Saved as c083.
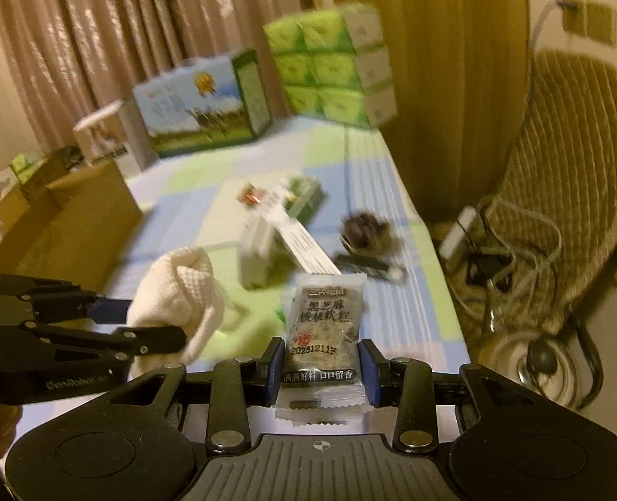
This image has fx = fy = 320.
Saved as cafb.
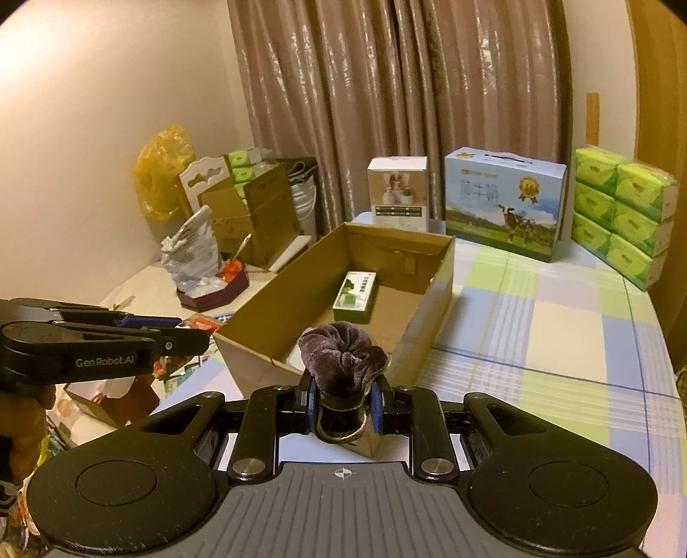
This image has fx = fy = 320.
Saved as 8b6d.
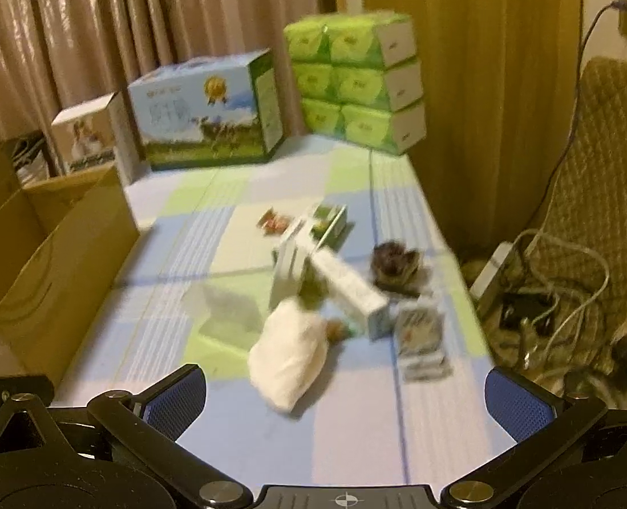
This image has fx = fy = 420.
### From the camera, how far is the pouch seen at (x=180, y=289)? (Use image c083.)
That's 0.199 m.

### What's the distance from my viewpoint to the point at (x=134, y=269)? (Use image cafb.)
Estimated at 1.484 m.

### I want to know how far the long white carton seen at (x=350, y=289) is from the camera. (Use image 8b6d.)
It's about 0.435 m away.

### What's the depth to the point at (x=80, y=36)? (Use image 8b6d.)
The depth is 1.409 m.

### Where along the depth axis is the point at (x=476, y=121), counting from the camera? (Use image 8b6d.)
0.883 m.

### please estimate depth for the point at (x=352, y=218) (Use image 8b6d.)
Looks like 0.609 m.

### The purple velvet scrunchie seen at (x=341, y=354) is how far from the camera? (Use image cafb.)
It's 0.124 m away.

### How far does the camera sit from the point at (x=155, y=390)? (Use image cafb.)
The camera is 0.785 m from the point at (x=155, y=390).

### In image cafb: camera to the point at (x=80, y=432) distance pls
Close to 0.712 m.

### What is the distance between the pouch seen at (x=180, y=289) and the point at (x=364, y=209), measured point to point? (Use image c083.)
Around 0.288 m, point to point.

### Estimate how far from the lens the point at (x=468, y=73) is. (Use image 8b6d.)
I'd say 0.817 m.

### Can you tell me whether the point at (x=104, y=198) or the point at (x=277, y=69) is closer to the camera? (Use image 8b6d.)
The point at (x=104, y=198) is in front.

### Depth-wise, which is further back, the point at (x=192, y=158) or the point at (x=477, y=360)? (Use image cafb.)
The point at (x=192, y=158) is further away.

